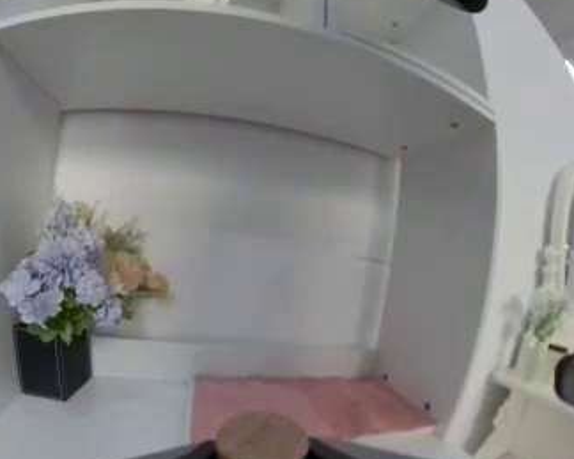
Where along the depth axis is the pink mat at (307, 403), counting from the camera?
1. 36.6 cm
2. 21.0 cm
1
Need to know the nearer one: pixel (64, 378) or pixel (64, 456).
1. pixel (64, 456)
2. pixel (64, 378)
1
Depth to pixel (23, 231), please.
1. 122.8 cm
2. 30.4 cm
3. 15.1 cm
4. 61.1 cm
2
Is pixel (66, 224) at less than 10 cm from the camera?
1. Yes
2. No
2
